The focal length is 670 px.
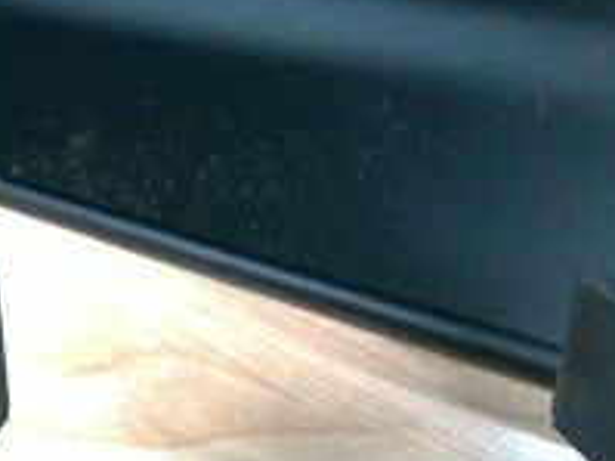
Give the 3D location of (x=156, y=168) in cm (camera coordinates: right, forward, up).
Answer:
(-3.9, 17.1, 1.6)

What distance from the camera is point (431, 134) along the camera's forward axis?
0.175 m

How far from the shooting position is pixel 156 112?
0.182 meters

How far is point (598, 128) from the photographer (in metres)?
0.174

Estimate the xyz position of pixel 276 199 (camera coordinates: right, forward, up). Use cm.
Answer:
(-0.8, 16.5, 0.7)

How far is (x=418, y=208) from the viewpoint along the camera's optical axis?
0.162m

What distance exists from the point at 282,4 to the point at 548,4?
0.075m

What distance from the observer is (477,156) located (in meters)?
0.171

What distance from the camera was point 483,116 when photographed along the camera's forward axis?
178 millimetres

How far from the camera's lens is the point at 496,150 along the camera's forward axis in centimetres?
17.1

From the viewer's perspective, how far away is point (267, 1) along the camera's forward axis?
208 mm

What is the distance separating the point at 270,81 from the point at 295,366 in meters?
0.080

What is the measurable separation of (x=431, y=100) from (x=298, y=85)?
0.035m

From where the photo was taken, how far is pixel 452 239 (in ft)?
0.515

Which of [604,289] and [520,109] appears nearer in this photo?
[604,289]

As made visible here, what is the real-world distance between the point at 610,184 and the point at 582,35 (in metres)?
0.051

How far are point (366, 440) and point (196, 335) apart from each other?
0.045 meters

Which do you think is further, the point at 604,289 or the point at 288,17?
the point at 288,17

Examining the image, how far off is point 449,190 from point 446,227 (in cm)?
1.1

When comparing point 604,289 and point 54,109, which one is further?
point 54,109

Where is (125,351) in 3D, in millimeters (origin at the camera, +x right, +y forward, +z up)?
(-43, 154, -28)
